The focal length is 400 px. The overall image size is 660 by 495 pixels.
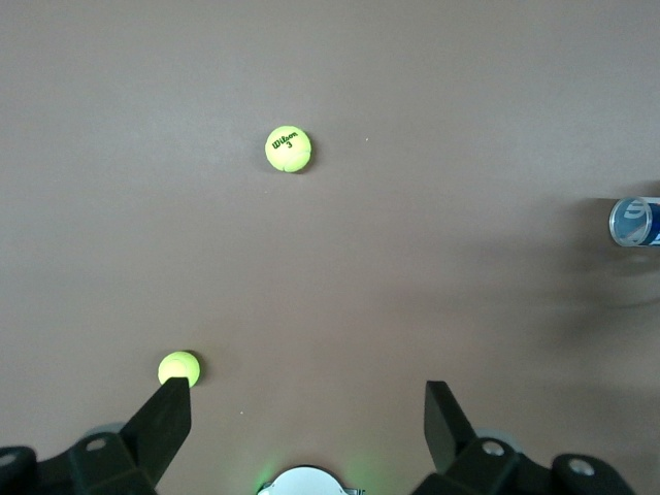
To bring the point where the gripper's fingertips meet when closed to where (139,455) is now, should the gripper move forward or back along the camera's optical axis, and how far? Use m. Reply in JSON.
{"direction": "back", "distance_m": 0.049}

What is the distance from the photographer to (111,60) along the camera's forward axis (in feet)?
2.08

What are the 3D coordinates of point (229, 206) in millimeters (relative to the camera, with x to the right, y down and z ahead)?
(-173, -75, 665)

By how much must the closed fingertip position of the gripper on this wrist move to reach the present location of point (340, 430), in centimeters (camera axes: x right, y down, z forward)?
(2.4, 26.4, 56.2)

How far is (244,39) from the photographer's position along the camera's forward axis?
0.62 meters

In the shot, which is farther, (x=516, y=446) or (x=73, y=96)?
(x=516, y=446)

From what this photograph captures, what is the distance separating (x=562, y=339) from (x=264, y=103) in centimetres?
63.4

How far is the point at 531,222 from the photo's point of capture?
647 millimetres

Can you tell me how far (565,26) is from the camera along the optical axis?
1.950ft

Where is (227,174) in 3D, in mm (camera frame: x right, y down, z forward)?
(-174, -127, 656)

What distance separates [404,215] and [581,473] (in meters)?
0.57

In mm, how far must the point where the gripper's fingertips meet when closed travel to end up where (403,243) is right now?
520

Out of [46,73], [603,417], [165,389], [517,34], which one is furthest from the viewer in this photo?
[603,417]

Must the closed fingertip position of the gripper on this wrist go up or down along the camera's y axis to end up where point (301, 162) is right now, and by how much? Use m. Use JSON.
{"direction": "up", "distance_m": 0.197}

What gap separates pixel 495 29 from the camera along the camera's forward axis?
1.967 feet

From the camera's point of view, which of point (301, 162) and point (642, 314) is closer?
point (301, 162)

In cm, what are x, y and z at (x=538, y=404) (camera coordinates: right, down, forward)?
(36.3, 27.0, 70.0)

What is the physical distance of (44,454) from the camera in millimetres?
764

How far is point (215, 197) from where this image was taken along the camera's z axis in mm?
663

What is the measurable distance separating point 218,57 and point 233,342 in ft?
1.56

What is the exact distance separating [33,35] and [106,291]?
42.6 centimetres

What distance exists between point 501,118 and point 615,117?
17.4 centimetres

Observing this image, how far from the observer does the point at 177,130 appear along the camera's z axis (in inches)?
25.49

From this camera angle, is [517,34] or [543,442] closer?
[517,34]

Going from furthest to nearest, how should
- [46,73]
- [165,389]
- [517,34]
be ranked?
[46,73], [517,34], [165,389]

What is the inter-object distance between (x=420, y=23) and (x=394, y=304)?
0.45 m

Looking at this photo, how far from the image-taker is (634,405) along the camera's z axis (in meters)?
0.69
